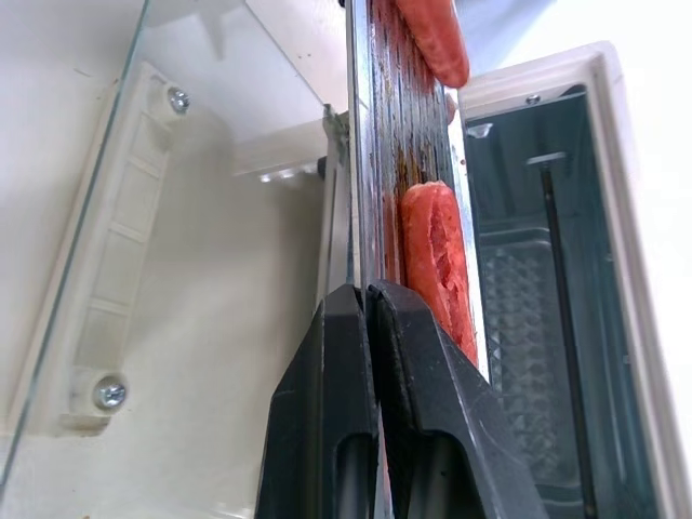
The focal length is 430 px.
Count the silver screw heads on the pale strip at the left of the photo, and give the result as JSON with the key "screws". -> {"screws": 2}
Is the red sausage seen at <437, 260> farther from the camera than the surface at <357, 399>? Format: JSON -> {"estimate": true}
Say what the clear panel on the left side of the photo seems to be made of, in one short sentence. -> It seems to be made of glass or clear plastic.
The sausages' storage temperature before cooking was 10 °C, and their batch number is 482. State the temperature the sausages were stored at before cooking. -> 10 °C
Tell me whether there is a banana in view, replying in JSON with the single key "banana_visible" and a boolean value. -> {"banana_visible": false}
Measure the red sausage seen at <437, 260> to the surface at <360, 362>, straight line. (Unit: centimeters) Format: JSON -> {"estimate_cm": 5.8}
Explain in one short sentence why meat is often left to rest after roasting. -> Resting helps the meat hold on to its juices when it is cut.
